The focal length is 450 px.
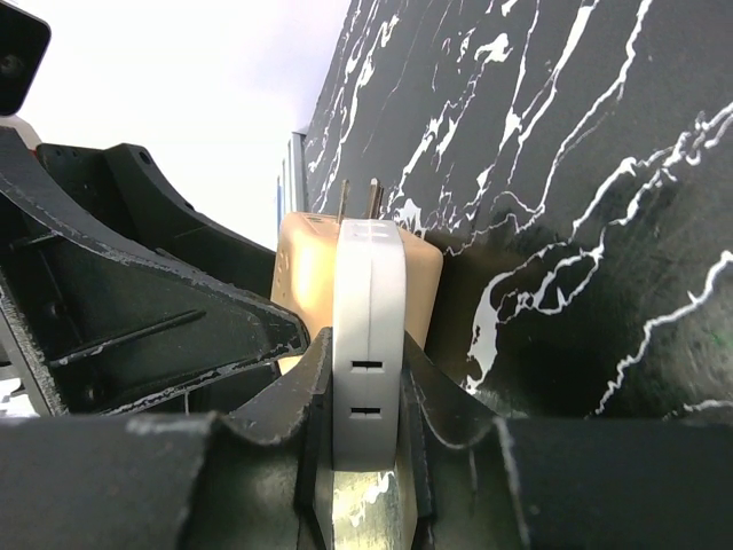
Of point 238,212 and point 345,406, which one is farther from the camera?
point 238,212

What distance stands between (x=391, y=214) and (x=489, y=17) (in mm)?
99

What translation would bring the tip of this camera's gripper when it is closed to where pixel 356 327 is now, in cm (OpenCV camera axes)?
(-0.2, -0.8, -4.3)

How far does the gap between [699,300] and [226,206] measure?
61.0cm

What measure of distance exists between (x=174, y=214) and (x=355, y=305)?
0.145 meters

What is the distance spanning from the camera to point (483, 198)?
15.9 centimetres

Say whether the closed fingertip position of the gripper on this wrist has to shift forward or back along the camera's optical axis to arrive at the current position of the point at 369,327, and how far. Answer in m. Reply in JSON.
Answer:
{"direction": "back", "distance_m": 0.043}

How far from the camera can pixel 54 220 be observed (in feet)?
0.440

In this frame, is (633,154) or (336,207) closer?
(633,154)

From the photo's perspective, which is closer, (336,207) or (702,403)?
(702,403)

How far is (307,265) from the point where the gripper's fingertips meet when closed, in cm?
3.2

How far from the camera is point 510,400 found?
0.441 feet

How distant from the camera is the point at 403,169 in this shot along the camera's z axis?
225 mm

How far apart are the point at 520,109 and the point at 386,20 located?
171 mm

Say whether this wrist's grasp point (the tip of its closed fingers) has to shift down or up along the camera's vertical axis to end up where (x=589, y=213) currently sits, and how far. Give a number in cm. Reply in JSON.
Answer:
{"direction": "up", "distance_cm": 3.6}

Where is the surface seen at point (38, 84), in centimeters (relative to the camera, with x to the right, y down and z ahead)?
(-33.2, -19.5, 44.2)

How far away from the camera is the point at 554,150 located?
129mm

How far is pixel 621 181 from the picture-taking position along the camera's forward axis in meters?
0.107

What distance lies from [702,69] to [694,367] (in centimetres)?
6.2

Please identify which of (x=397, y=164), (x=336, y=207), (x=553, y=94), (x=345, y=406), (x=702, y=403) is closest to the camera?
(x=702, y=403)

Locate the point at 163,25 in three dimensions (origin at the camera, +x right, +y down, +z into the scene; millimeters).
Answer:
(-192, -235, 410)

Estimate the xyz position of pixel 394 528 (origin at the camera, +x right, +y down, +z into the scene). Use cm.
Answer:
(1.0, 10.7, 19.1)

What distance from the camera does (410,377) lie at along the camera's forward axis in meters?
0.102

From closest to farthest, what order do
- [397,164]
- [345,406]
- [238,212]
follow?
[345,406] < [397,164] < [238,212]

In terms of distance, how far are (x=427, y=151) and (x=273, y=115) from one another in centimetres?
35.5

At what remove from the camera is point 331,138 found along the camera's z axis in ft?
1.187

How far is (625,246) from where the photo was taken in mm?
104
